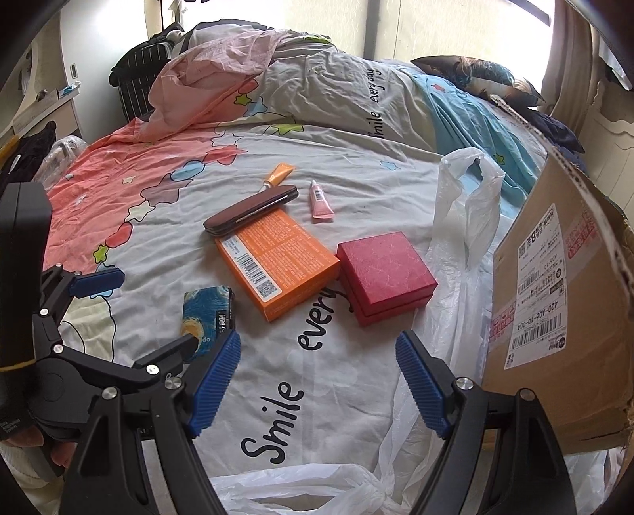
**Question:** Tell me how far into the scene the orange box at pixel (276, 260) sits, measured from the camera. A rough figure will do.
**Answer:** 8 inches

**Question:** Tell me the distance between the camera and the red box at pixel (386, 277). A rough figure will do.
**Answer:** 7 inches

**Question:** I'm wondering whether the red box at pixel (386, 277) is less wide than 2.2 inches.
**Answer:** no

